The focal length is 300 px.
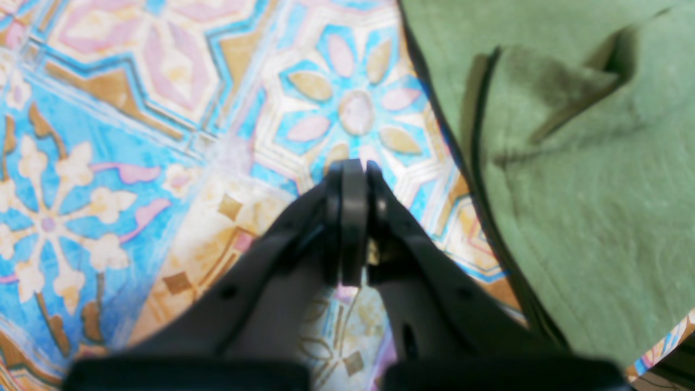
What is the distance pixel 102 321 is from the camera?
0.113m

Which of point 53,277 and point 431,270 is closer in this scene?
point 431,270

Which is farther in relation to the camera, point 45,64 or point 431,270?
point 45,64

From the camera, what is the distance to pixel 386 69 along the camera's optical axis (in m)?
0.116

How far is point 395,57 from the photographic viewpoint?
0.381 feet

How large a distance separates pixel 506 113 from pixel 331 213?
0.083m

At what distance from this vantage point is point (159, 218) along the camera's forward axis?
11.2 cm

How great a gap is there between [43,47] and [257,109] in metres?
0.080

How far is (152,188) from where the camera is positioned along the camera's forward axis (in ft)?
0.363

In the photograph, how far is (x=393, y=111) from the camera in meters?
0.117

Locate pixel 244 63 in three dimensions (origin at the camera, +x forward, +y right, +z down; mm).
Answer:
(110, -41, -50)

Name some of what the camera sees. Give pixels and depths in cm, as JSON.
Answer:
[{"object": "floral-patterned worktop", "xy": [216, 206], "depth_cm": 11.3}]

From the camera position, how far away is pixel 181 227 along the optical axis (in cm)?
11.3

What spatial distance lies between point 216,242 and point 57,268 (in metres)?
0.060

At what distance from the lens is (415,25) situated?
0.114 meters

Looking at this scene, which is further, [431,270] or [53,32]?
[53,32]

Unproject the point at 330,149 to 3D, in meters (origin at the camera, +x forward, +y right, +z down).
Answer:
(0.116, -0.009, -0.019)

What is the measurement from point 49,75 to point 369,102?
0.388 feet
